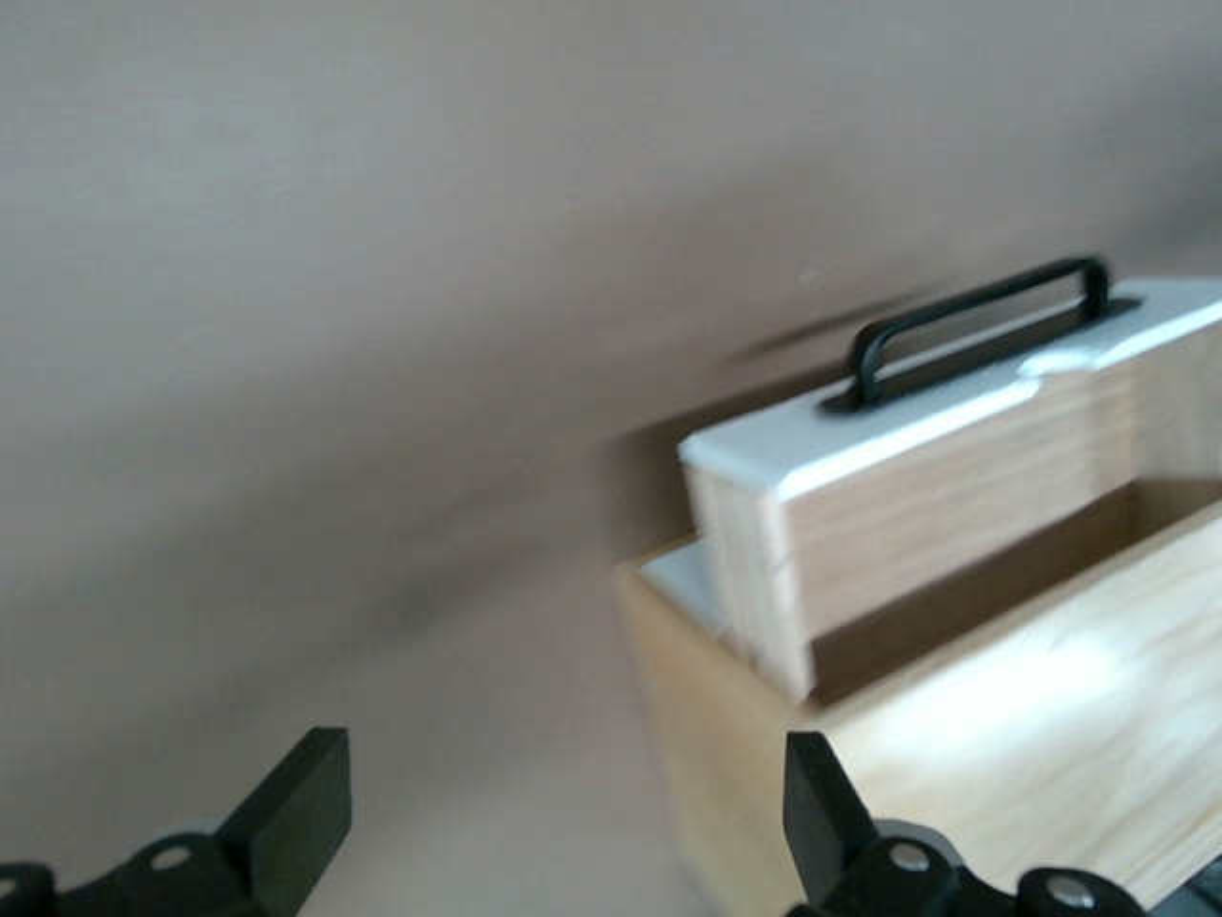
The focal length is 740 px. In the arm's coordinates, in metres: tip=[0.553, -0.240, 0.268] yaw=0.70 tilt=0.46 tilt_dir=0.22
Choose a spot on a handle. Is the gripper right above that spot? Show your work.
Handle: pixel (871, 339)
Where the gripper would land: (393, 450)
Error right in the image: about 0.206 m
Error up in the image: about 0.062 m
Image right, in the arm's axes = (cos(yaw), sin(yaw)) = (cos(0.70), sin(0.70)) = (0.765, 0.644)
Image up, in the arm's axes = (-sin(yaw), cos(yaw)) = (-0.644, 0.765)
Move = error right * image right + error up * image up = 0.206 * (0.765, 0.644) + 0.062 * (-0.644, 0.765) = (0.118, 0.180) m
New position = tip + move = (0.553, -0.240) + (0.118, 0.180) = (0.671, -0.060) m
Length of the move = sqrt(0.118^2 + 0.180^2) = 0.215 m
Lined up (within 0.02 m)? 0.215 >= 0.02, so no
